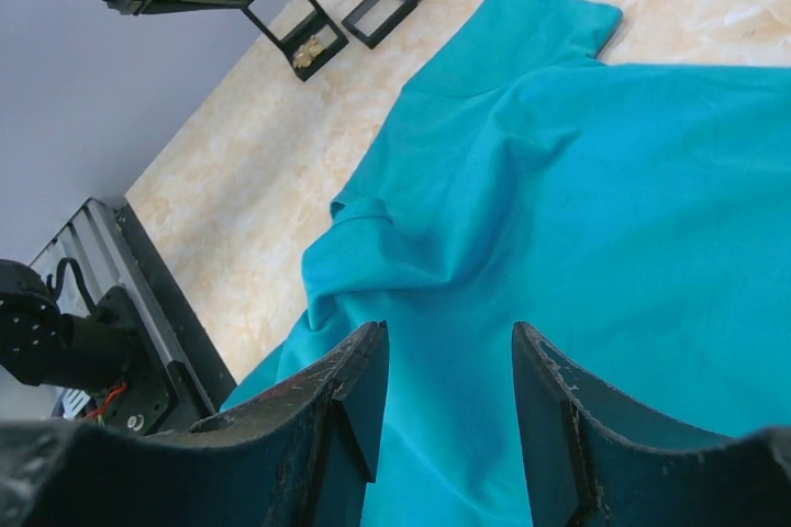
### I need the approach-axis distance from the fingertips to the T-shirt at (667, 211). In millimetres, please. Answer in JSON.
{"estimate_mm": 134}

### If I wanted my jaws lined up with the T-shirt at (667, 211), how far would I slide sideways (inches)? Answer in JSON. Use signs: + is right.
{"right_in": 5.2}

